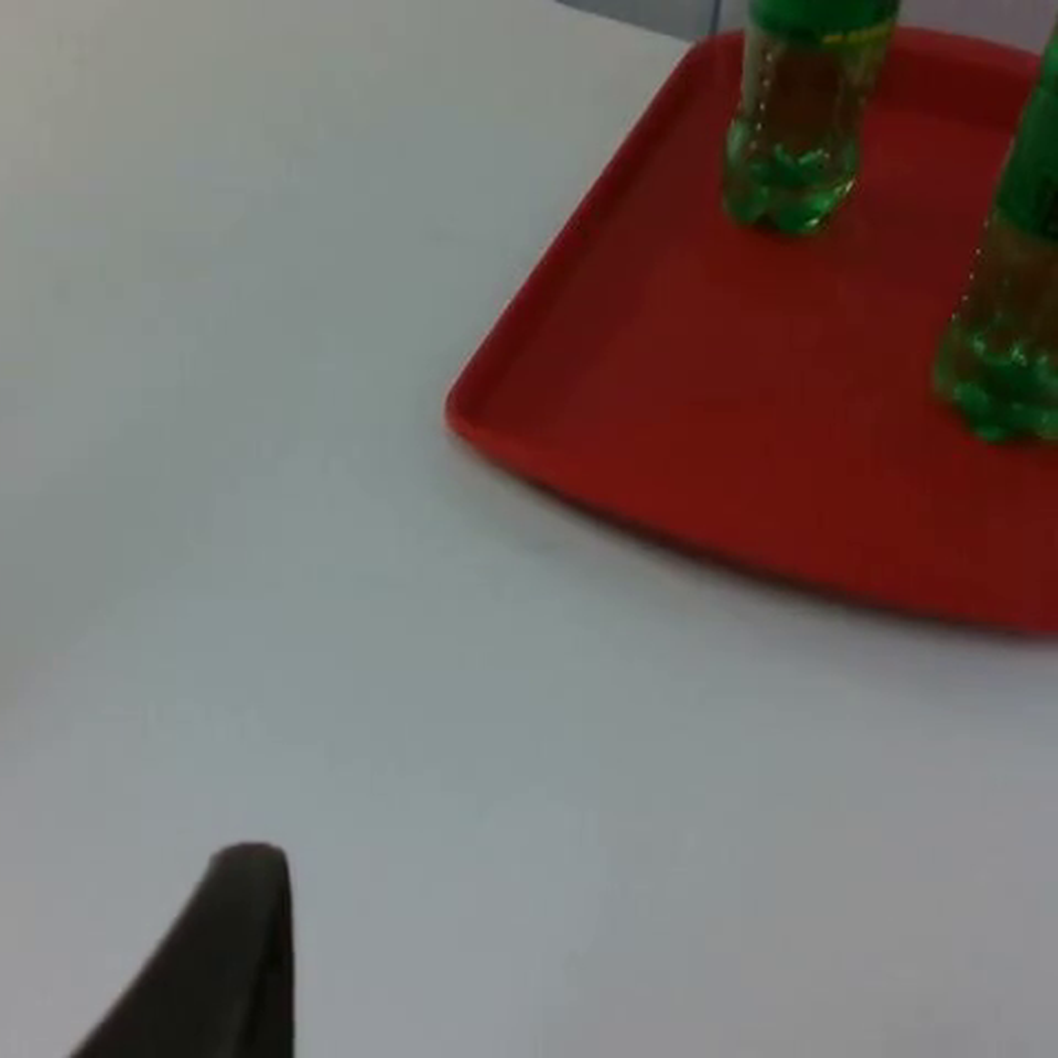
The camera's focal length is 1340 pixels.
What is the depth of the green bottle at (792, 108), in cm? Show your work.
Real size ≈ 5.2 cm
Edge pixels: (741, 99), (860, 120)
Size in pixels = √((860 − 741)² + (120 − 99)²) = 121 px
Distance = focal length × real size ÷ size in pixels = 1340 × 5.2 ÷ 121 = 57.6 cm
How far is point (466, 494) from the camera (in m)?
0.54
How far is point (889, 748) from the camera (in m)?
0.45
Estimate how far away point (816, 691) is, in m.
0.47
